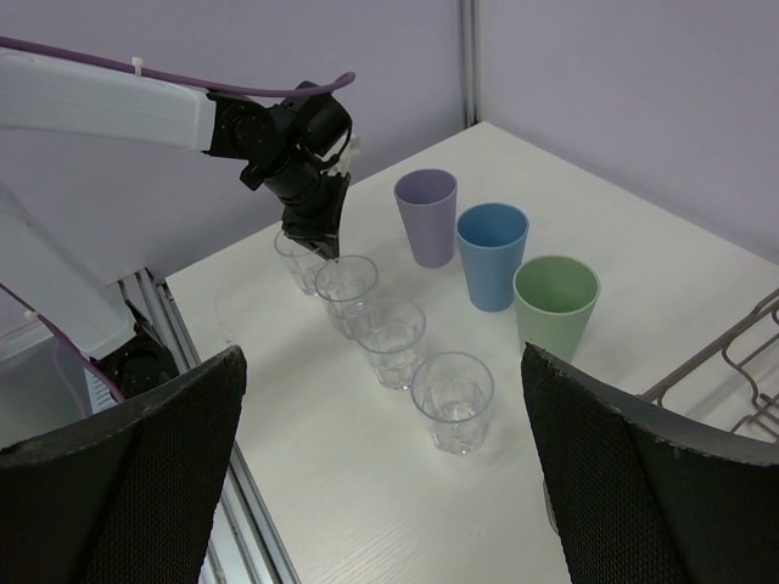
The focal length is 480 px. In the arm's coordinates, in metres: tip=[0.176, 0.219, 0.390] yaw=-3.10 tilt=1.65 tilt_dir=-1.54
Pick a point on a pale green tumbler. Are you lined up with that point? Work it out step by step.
Pale green tumbler: pixel (555, 288)
Spot straight below the gripper: below the image
Offset right in the image ≈ 0.155 m
Offset up in the image ≈ 0.296 m
Image right, in the arm's axes = (cos(yaw), sin(yaw)) = (cos(-3.10), sin(-3.10)) = (-0.999, -0.042)
Image up, in the arm's axes = (-sin(yaw), cos(yaw)) = (0.042, -0.999)
Move = offset right × image right + offset up × image up = 0.155 × (-0.999, -0.042) + 0.296 × (0.042, -0.999) = (-0.142, -0.302) m
Goal = tip + move = (0.176, 0.219) + (-0.142, -0.302) = (0.034, -0.083) m
Length of the move = √((-0.142)² + (-0.302)²) = 0.334 m
Lined up (within 0.02 m)? 0.334 ≥ 0.02, so no
